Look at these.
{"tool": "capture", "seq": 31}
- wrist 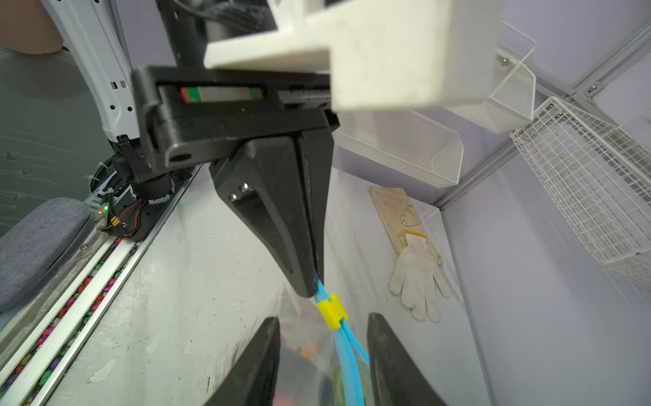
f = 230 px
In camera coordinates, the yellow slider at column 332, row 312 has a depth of 5in.
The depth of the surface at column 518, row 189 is 23in.
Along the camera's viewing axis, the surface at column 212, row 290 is 16in out.
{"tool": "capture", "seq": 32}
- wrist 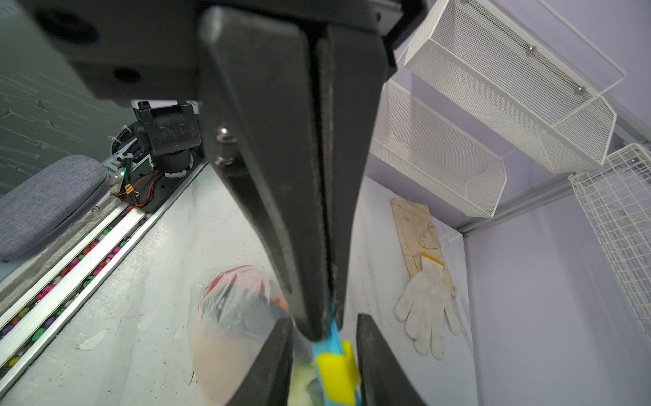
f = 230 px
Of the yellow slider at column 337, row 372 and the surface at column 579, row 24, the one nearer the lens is the yellow slider at column 337, row 372.
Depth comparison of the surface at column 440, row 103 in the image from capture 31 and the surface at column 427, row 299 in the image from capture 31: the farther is the surface at column 427, row 299 in the image from capture 31.
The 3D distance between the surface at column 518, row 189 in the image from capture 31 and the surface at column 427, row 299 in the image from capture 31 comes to 14in.
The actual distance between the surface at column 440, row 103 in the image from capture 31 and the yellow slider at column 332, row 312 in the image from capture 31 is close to 4in.
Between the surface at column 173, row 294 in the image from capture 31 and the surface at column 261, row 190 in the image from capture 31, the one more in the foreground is the surface at column 261, row 190 in the image from capture 31.
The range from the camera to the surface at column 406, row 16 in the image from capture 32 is 3in.
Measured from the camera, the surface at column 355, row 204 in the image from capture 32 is 3in away.
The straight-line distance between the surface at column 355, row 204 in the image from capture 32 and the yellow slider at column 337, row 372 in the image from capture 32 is 2in.
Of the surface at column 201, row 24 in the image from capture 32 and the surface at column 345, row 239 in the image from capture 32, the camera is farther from the surface at column 345, row 239 in the image from capture 32.
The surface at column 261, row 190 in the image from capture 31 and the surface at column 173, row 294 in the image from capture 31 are 15in apart.
